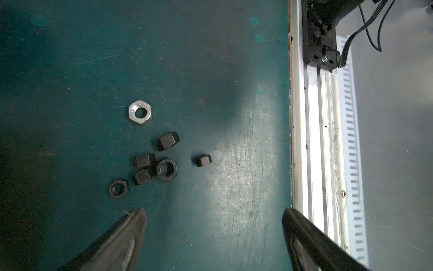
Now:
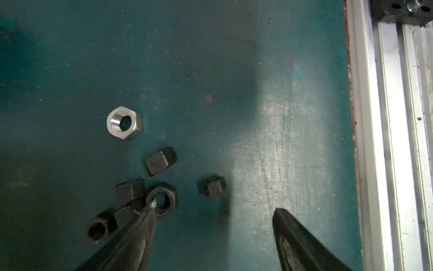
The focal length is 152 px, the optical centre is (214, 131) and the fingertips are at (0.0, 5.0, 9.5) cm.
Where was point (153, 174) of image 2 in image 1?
[163, 149]
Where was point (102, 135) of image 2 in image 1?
[121, 120]
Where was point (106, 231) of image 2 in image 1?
[125, 189]
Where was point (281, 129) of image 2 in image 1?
[247, 126]
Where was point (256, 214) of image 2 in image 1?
[229, 181]
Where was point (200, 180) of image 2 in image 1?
[193, 157]
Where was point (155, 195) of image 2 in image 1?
[162, 164]
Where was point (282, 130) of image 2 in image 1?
[248, 127]
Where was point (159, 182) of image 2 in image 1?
[164, 156]
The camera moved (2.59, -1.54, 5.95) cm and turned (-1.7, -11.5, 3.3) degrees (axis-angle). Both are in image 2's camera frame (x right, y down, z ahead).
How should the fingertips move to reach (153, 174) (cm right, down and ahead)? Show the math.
Match in image 1: (163, 149)
Lens distortion: small
With the camera's turn undone = (163, 149) rotated by (1.7, 11.5, -3.3) degrees = (196, 146)
Parallax in x = 196 − 153 = 43 px
Pixels from centre = 196 − 214 = -18 px
Depth = (focal length × move right − pixels from centre × move ahead) / parallax = (152 × 2.59 − (-18) × 5.95) / 43 = (393.68 − (-107.1)) / 43 = 500.78 / 43 = 11.6 cm
Right of the camera ≈ -4.7 cm
Down from the camera ≈ 3.1 cm
Offset = (right, down, depth) − fingertips = (-4.7, 3.1, 11.6) − (0.0, 5.0, 9.5) = (-4.7, -1.9, 2.1) cm
Would the fingertips close on that exact spot? no
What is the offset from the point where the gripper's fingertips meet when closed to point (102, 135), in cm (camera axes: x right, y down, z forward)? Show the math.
Match in image 1: (121, 120)
Lens distortion: small
With the camera's turn undone = (121, 120) rotated by (1.7, 11.5, -3.3) degrees = (158, 121)
Parallax in x = 158 − 102 = 56 px
Pixels from centre = 158 − 214 = -56 px
Depth = (focal length × move right − pixels from centre × move ahead) / parallax = (152 × 2.59 − (-56) × 5.95) / 56 = (393.68 − (-333.2)) / 56 = 726.88 / 56 = 13.0 cm
Right of the camera = (x − centre x) × depth / focal length = (102 − 214) × 13.0 / 152 = -9.6 cm
Down from the camera = (y − centre y) × depth / focal length = (135 − 131) × 13.0 / 152 = 0.3 cm
Offset = (right, down, depth) − fingertips = (-9.6, 0.3, 13.0) − (0.0, 5.0, 9.5) = (-9.6, -4.7, 3.5) cm
Would the fingertips close on that exact spot? no
